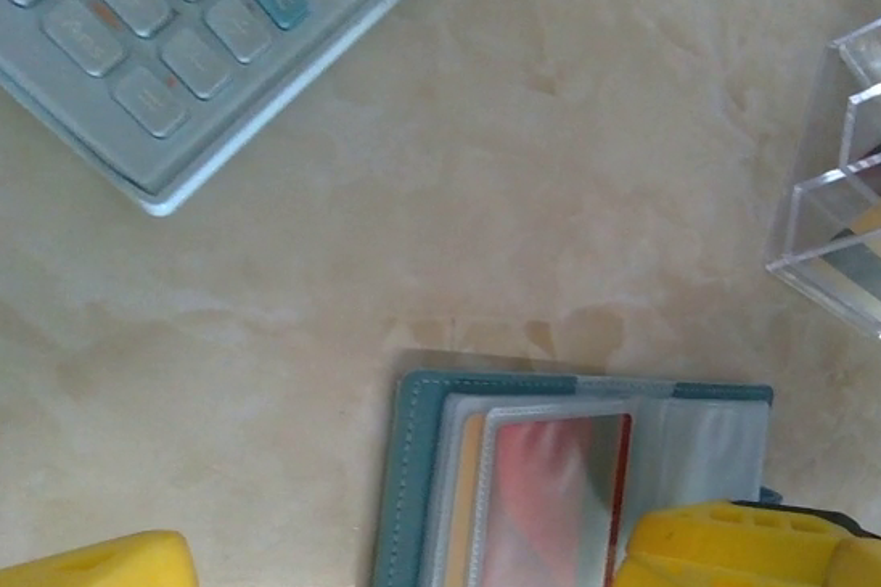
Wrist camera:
(1) left or right of the gripper, the red card at 547,541?
Solution: right
(2) Distance from the jaw tips to the red card at 547,541 along the approach axis? Use inches. Just the number.
Solution: 2.7
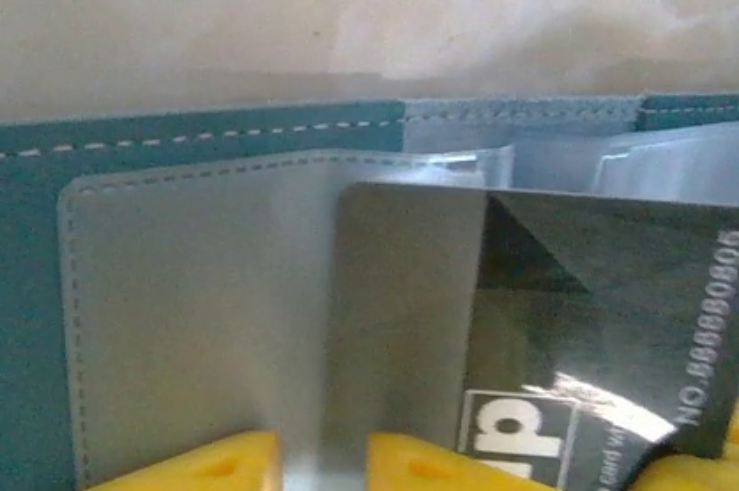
(3) left or right of the gripper, the dark credit card at 628,297?
Solution: right
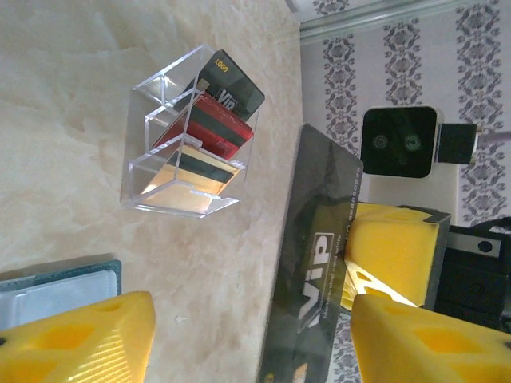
(4) left or right of the gripper, the black card at 315,272?
Solution: right
